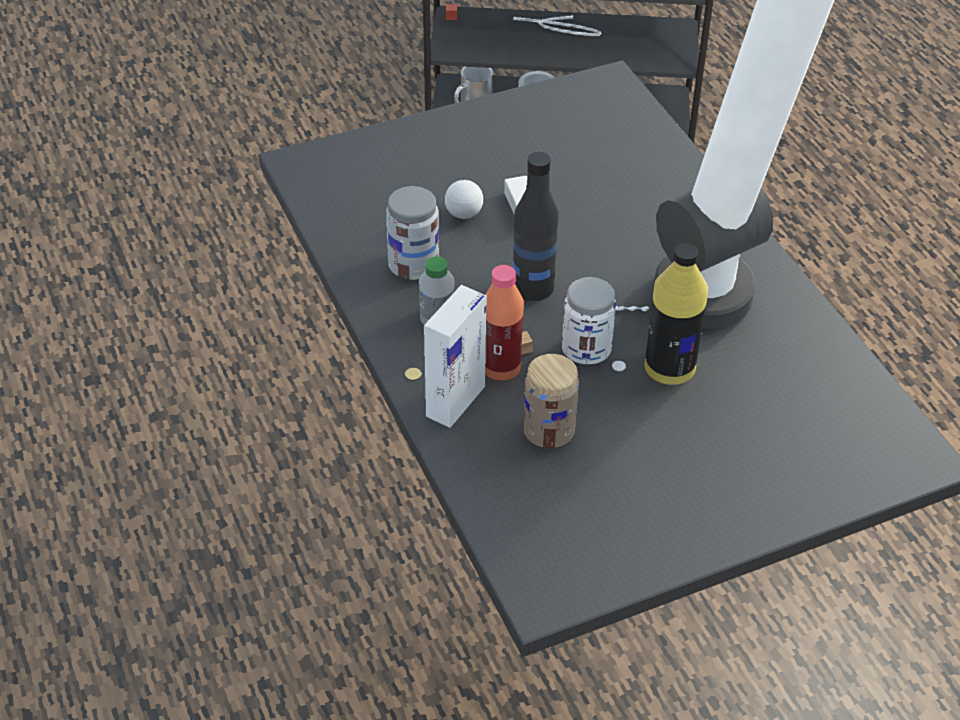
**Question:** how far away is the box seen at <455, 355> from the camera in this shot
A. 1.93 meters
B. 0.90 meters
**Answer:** A

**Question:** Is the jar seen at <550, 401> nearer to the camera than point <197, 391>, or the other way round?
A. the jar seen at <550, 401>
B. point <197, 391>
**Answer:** A

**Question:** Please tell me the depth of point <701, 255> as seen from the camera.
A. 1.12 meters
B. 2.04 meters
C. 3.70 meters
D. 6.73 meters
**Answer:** B

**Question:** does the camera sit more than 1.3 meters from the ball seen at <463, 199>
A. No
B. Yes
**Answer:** B

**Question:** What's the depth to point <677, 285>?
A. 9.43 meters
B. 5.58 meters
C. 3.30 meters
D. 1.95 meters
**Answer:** D

